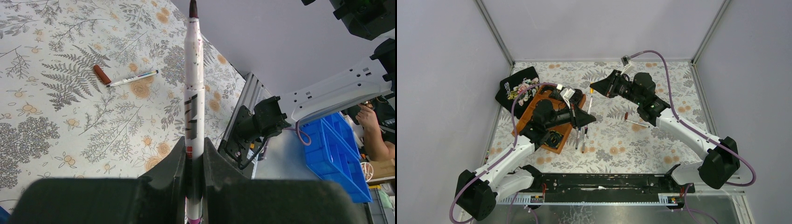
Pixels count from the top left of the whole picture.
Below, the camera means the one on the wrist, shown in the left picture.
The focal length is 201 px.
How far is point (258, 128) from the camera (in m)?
0.52
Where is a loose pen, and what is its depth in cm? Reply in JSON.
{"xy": [132, 78], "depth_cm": 42.5}
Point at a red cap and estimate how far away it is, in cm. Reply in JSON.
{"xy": [101, 75], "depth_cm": 38.3}
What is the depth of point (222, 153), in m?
0.50
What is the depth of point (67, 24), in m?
0.39
